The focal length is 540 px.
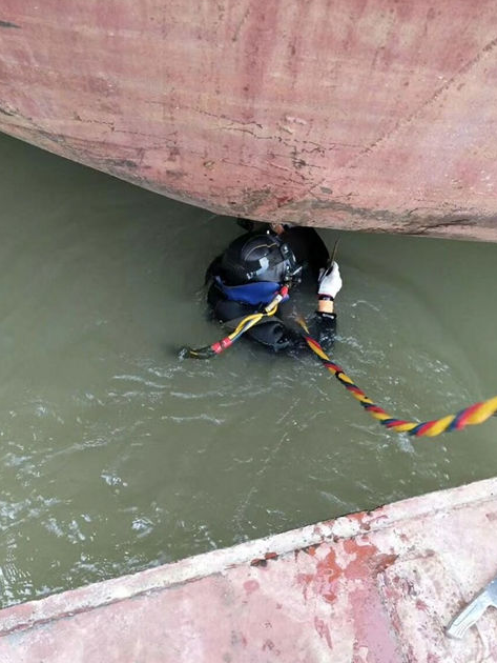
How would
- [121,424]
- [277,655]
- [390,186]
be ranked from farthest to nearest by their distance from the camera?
1. [121,424]
2. [390,186]
3. [277,655]

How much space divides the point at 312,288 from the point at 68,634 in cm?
259

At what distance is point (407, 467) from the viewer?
3.17m

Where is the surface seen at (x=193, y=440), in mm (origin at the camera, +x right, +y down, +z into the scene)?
(-329, 657, 3210)

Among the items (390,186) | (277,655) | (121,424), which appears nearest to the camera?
(277,655)

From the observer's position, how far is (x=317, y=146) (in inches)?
94.9

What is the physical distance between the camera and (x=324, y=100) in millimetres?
2214

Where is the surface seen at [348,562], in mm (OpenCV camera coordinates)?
(422, 976, 2227)

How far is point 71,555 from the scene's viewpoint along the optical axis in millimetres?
2830

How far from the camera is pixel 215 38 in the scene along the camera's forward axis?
208 centimetres

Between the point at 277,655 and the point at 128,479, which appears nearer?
the point at 277,655

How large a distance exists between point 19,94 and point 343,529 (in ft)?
8.10

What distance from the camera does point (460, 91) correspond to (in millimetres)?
2164

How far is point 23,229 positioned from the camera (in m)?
3.84

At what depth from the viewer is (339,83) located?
215 cm

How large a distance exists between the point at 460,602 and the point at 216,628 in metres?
1.02

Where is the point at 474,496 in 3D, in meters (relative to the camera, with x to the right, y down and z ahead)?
(1.04, 0.76, 2.44)

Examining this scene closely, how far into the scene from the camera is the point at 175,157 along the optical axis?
2603 millimetres

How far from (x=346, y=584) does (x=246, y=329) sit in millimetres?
1488

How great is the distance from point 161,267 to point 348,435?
171 cm

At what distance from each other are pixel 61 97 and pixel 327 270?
1811 mm

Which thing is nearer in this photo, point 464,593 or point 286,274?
point 464,593

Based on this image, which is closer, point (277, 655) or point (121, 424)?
point (277, 655)
